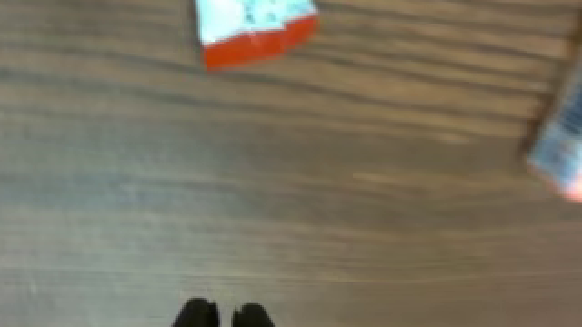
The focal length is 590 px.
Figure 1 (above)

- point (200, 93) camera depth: 0.17 meters
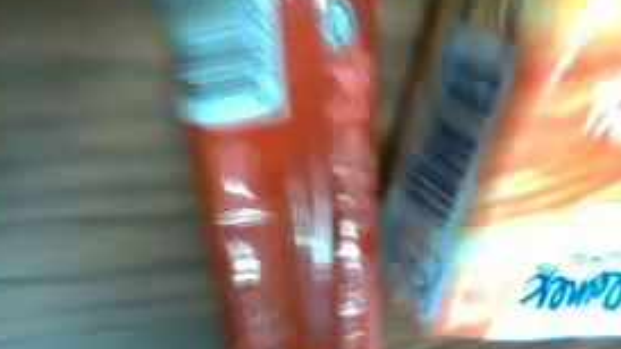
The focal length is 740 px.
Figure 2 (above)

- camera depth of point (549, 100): 0.11 meters
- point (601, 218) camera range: 0.12 meters
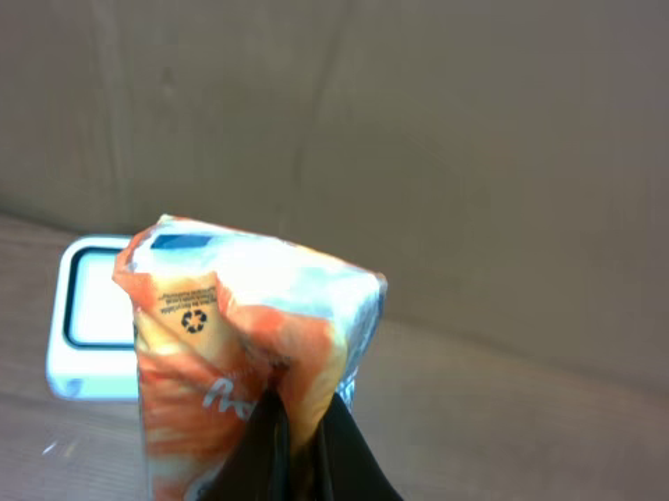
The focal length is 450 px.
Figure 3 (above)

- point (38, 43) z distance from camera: 0.29 meters
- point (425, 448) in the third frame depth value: 0.44 meters
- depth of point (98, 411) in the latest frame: 0.38 meters
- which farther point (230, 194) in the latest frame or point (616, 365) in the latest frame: Point (616, 365) in the latest frame
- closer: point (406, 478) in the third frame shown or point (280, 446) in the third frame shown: Point (280, 446) in the third frame shown
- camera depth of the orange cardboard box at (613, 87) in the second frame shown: 0.11 meters
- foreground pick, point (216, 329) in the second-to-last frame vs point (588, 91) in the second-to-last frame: Point (588, 91) in the second-to-last frame
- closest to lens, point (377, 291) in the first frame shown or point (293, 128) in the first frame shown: Point (293, 128) in the first frame shown
